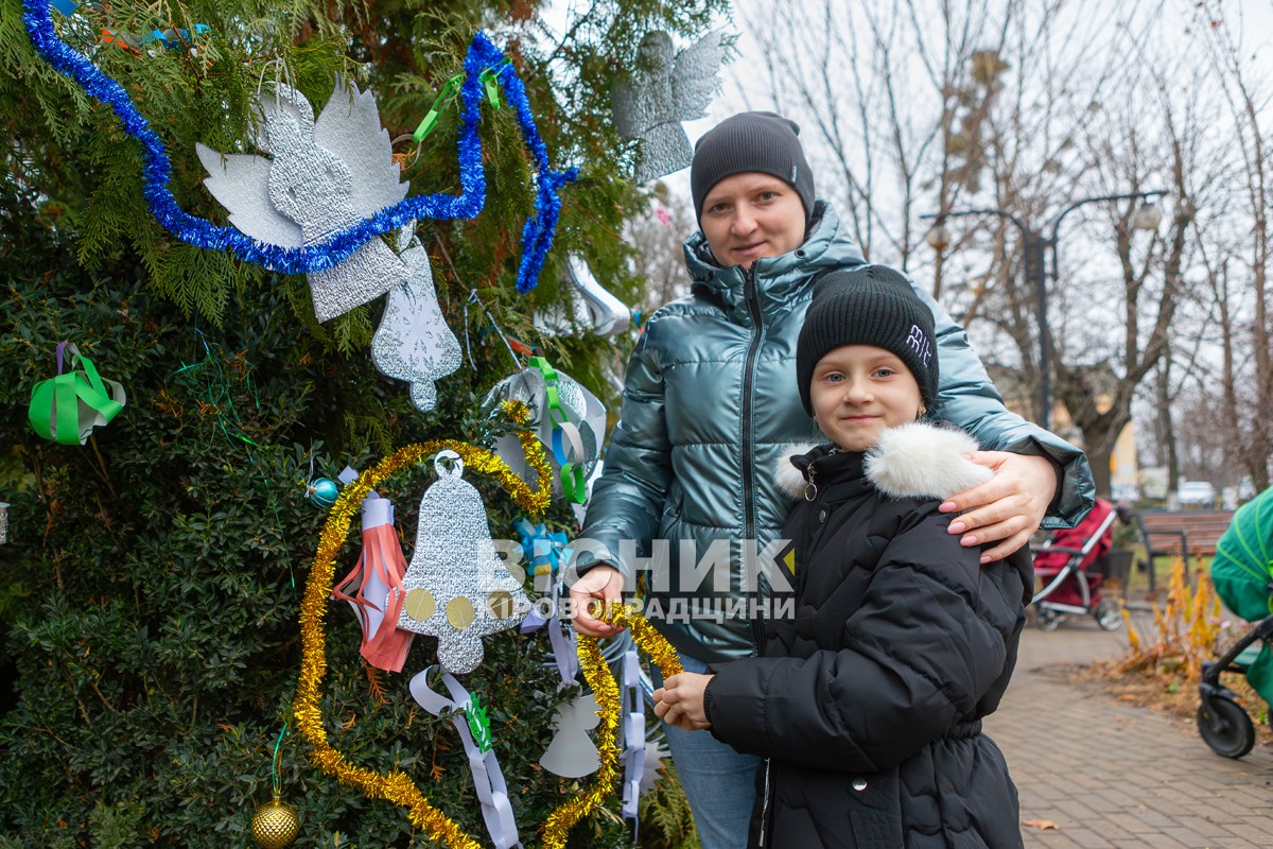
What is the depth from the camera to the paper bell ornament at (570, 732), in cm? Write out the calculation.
Opposite edges: (574, 698), (573, 778)
Physical size across the line of sight ≈ 18.0 cm
Size in the image = √((574 − 573)² + (778 − 698)²) = 80 px
Focal length ≈ 960 px
Distance = focal length × physical size ÷ size in the image = 960 × 18.0 ÷ 80 = 216.0 cm
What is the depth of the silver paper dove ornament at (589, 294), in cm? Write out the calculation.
Opposite edges: (534, 313), (633, 313)
Physical size across the line of sight ≈ 28.7 cm
Size in the image = 633 − 534 = 99 px
Distance = focal length × physical size ÷ size in the image = 960 × 28.7 ÷ 99 = 278.3 cm
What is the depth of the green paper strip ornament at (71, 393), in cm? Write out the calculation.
Opposite edges: (93, 365), (36, 433)
Physical size across the line of sight ≈ 16.9 cm
Size in the image = √((93 − 36)² + (433 − 365)²) = 89 px
Distance = focal length × physical size ÷ size in the image = 960 × 16.9 ÷ 89 = 182.3 cm
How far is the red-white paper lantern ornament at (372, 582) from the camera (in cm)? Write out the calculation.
Opposite edges: (371, 492), (387, 671)
Physical size across the line of sight ≈ 36.8 cm
Size in the image = √((387 − 371)² + (671 − 492)²) = 180 px
Distance = focal length × physical size ÷ size in the image = 960 × 36.8 ÷ 180 = 196.3 cm
